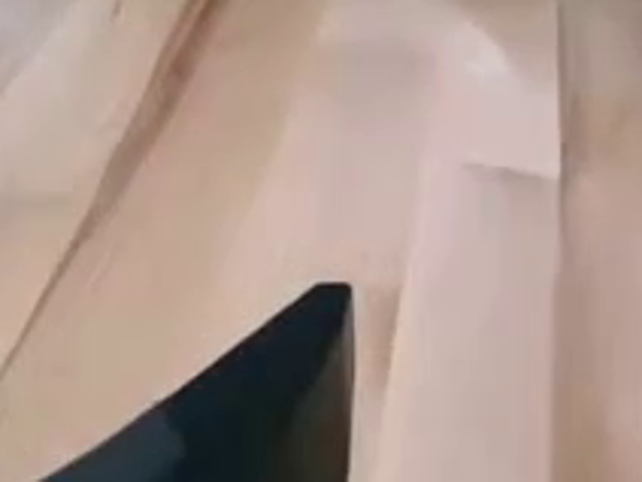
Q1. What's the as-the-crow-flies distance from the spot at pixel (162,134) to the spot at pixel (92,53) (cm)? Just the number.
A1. 5.4

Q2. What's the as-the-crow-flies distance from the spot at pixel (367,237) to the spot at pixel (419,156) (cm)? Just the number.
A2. 4.6

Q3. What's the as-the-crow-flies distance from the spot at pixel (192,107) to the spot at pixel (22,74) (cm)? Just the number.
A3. 5.9

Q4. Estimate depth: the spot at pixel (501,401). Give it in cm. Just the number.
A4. 25.1

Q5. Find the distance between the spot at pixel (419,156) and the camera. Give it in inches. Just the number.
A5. 12.7

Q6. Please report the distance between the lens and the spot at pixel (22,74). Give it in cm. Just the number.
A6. 34.0

